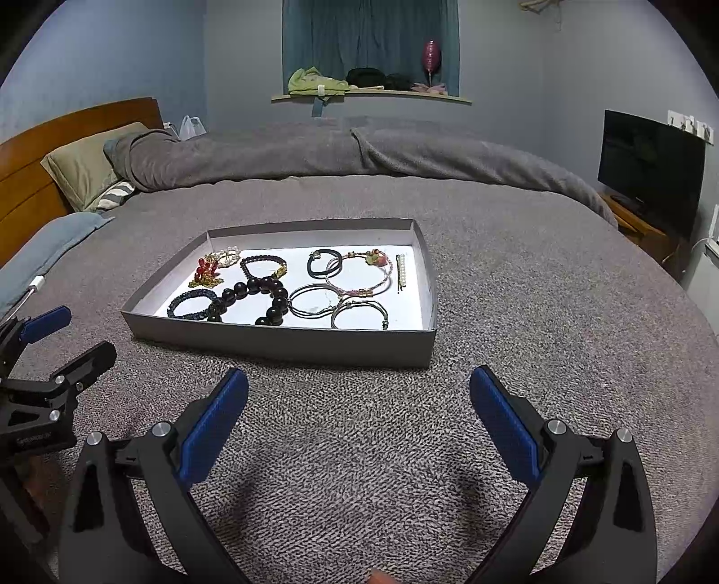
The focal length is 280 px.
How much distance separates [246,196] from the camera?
588 mm

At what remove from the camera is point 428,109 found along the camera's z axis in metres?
1.802

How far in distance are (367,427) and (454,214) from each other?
1.290ft

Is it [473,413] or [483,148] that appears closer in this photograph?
[473,413]

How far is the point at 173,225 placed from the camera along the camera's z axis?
481 mm

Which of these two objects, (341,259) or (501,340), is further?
(341,259)

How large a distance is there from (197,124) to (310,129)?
1359mm

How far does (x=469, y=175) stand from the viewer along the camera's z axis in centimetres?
63.3

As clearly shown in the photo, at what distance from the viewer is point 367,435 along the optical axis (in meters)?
0.145

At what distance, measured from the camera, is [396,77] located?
6.036 feet

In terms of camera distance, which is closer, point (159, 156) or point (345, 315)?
point (345, 315)

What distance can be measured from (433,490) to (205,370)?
0.590ft

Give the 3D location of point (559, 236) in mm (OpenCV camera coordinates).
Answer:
(348, -100, 371)

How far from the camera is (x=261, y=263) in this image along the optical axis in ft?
1.069

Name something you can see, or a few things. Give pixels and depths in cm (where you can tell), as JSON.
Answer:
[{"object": "shallow grey tray", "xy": [287, 343], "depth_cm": 18.5}, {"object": "pearl hairpin", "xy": [401, 275], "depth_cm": 27.8}, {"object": "TV", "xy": [647, 170]}, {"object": "big black bead bracelet", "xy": [260, 296]}, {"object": "black hair tie", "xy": [324, 263]}, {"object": "rolled duvet", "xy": [359, 152], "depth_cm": 66.5}]

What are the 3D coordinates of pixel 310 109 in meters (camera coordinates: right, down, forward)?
(-0.363, -1.479, 1.838)

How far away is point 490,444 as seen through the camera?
129mm

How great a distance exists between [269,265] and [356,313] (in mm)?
143
